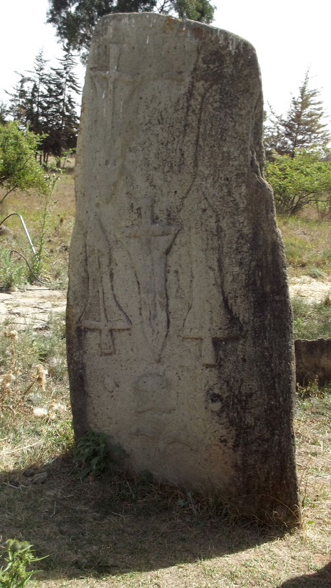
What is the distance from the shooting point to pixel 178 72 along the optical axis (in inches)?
102

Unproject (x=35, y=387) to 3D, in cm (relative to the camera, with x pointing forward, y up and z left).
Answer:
(404, -64, 89)

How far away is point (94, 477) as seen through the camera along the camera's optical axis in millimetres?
2900

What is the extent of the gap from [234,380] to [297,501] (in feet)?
2.03

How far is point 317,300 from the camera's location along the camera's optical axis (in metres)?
6.17

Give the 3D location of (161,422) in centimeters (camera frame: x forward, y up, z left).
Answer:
(282, -61, 2)

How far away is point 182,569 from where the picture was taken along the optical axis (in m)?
2.30

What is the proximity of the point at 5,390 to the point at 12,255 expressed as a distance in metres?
4.46

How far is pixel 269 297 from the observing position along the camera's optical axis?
101 inches

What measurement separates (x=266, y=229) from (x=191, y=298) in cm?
45

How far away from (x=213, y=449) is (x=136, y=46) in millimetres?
1842

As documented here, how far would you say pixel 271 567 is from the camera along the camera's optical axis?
230cm

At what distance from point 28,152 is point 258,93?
684 centimetres

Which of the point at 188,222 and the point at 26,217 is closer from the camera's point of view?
the point at 188,222

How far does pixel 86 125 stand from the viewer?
2818mm

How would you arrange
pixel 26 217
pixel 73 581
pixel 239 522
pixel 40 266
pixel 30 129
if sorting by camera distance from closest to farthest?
1. pixel 73 581
2. pixel 239 522
3. pixel 40 266
4. pixel 26 217
5. pixel 30 129

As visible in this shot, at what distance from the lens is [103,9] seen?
22781 millimetres

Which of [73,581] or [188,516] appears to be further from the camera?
[188,516]

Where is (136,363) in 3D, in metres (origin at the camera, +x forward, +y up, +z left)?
(2.83, -0.33, 0.14)

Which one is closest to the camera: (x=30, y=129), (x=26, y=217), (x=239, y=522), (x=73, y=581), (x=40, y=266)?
(x=73, y=581)

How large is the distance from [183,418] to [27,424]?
1.21 metres

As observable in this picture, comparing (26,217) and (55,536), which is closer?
(55,536)

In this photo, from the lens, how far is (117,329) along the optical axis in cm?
285
